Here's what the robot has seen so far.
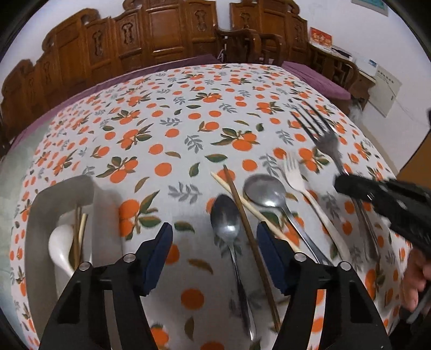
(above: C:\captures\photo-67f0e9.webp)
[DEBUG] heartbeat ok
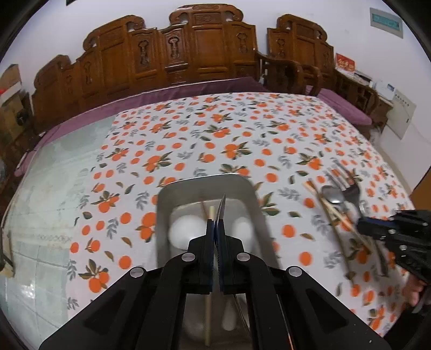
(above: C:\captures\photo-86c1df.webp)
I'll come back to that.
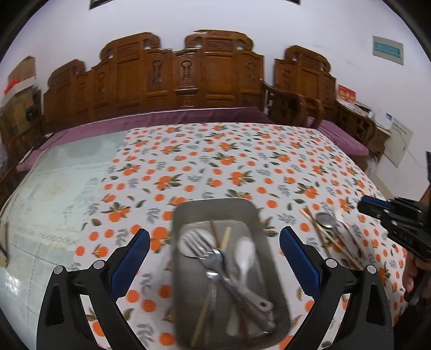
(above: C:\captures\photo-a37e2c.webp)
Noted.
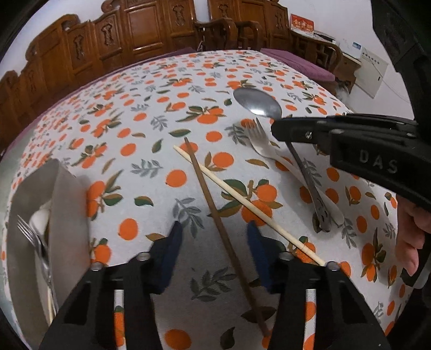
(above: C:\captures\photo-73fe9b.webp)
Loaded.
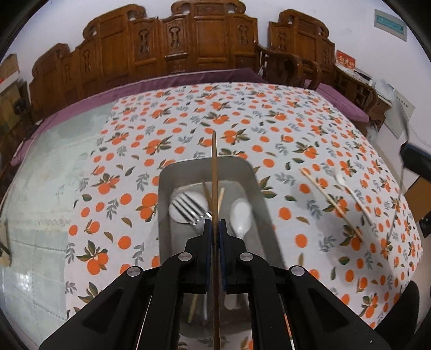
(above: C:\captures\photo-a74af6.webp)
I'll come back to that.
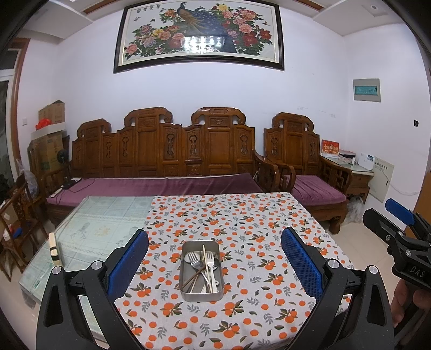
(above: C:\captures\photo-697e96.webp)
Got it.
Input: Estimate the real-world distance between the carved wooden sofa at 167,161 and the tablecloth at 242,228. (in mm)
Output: 1101 millimeters
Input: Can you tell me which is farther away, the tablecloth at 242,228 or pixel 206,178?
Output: Pixel 206,178
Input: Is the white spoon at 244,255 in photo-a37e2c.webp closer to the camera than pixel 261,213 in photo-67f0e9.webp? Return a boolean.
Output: False
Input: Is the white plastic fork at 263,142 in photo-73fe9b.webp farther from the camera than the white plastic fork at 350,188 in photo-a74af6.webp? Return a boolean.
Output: False
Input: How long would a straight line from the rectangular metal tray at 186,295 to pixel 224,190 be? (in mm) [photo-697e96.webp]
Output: 943 millimeters
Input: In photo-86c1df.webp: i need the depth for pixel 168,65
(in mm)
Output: 902 millimeters
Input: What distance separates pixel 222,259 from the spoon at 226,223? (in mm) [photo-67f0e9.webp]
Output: 34 millimeters
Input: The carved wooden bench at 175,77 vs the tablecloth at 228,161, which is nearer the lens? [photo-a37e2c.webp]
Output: The tablecloth
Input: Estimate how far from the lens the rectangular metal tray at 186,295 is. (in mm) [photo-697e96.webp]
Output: 353 millimeters
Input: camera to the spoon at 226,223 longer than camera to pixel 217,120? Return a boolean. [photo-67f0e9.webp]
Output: False
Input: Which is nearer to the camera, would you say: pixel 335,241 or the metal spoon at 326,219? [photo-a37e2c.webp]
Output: Pixel 335,241
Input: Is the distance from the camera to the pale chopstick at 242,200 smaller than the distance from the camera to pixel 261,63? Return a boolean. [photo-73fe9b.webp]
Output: True
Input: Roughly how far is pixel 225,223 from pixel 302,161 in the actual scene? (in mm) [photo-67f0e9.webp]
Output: 146 millimeters
